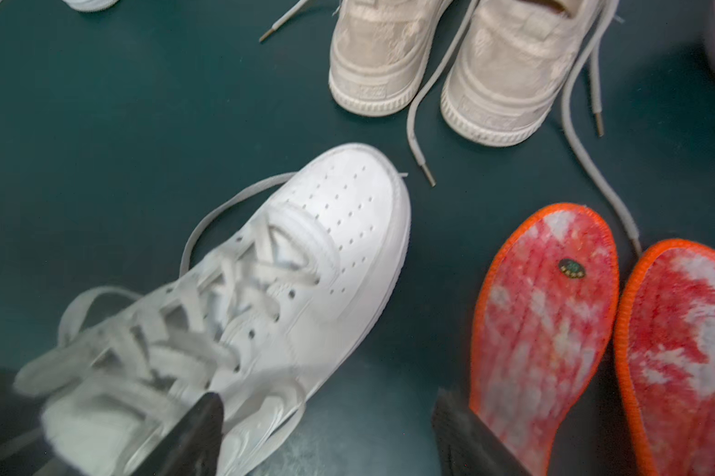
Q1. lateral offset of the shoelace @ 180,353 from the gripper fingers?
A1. My estimate is 6.2 cm to the left.

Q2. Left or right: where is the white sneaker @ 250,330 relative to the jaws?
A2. Left, as far as I can tell.

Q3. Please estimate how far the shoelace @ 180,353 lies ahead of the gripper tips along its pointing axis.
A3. Estimated 3.1 cm.

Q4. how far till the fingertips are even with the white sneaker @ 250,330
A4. Roughly 4.8 cm ahead of the tips.

